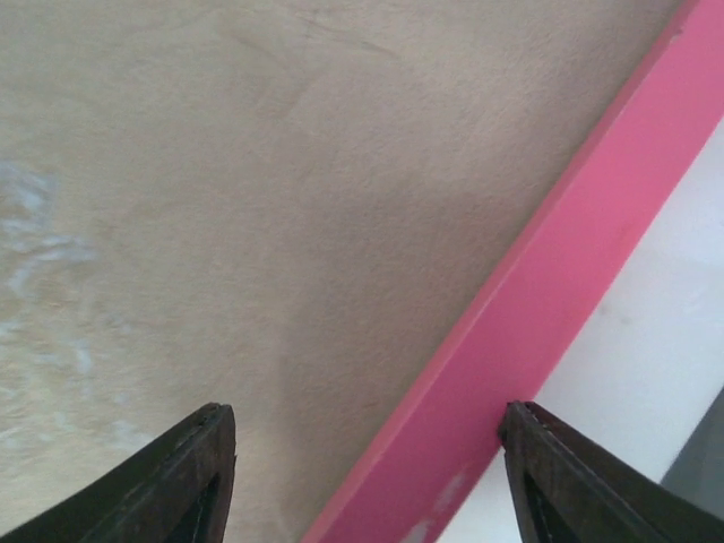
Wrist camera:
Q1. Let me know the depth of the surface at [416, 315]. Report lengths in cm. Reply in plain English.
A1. Relative to the camera, the surface at [416, 315] sits at a depth of 12.2 centimeters.

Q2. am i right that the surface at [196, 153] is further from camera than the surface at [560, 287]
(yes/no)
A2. yes

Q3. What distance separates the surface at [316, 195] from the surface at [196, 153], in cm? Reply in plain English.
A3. Going straight from the surface at [316, 195] to the surface at [196, 153] covers 3.7 centimeters.

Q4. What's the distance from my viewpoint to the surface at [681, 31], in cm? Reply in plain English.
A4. From the look of it, the surface at [681, 31] is 10.9 centimeters from the camera.

